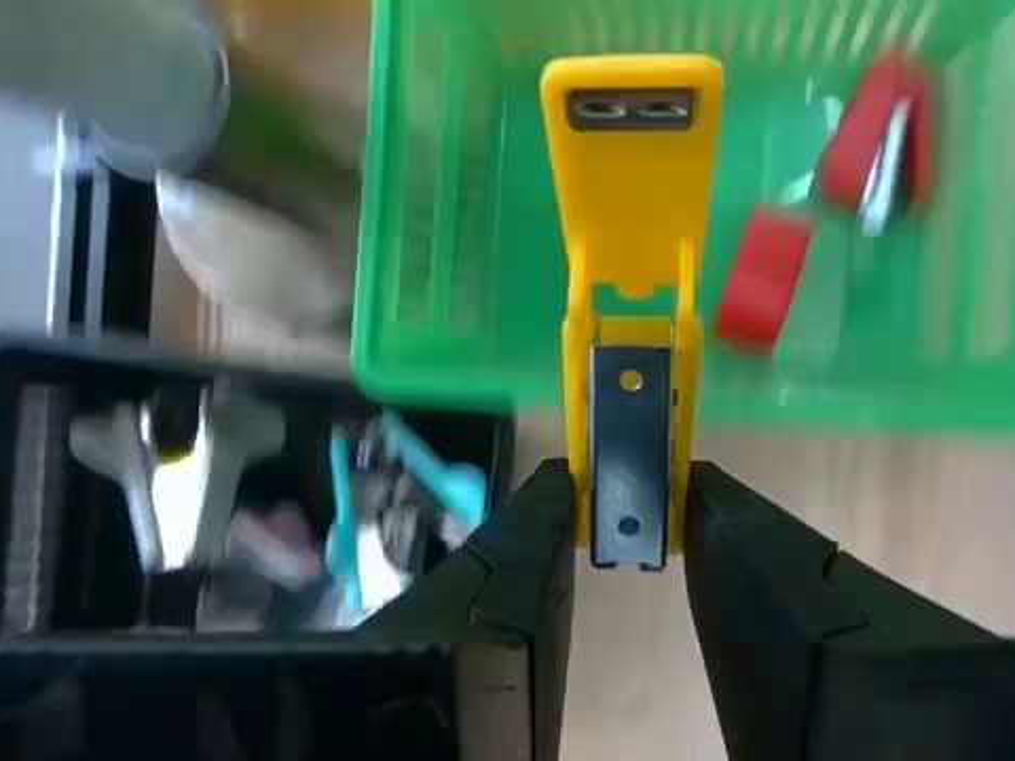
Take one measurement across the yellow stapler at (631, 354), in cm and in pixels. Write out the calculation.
True span ≈ 6.3 cm
Endpoints: (631, 56), (631, 565)
Span in the image = 565 - 56 = 509 px
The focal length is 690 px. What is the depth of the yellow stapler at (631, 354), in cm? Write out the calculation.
Distance = focal length × true span / span in the image = 690 × 6.3 / 509 = 8.5 cm
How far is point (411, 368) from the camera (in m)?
0.165
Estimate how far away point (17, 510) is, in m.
0.204
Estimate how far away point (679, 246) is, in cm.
8.7
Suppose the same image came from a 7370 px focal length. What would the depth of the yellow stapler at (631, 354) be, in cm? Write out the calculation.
Distance = focal length × true span / span in the image = 7370 × 6.3 / 509 = 91.2 cm
